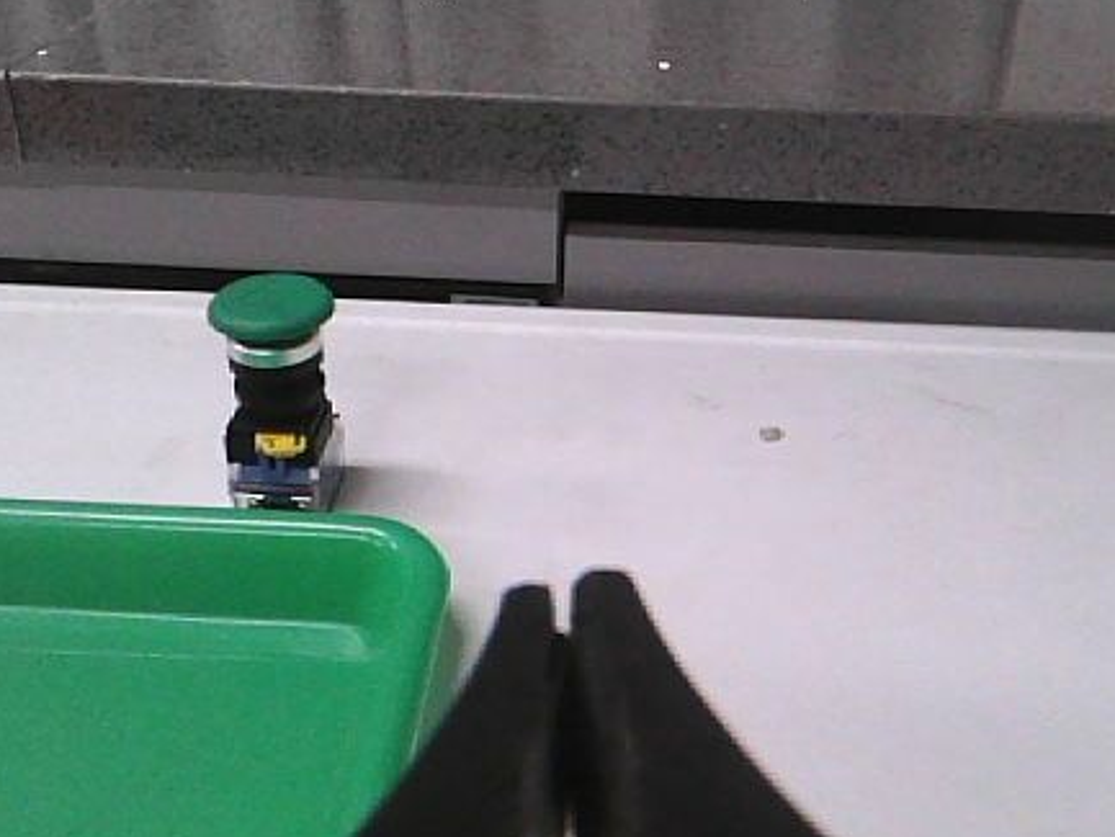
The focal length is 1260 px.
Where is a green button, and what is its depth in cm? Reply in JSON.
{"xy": [263, 307], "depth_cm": 38.6}
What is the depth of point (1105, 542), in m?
0.419
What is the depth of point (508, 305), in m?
0.557
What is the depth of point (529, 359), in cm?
51.7
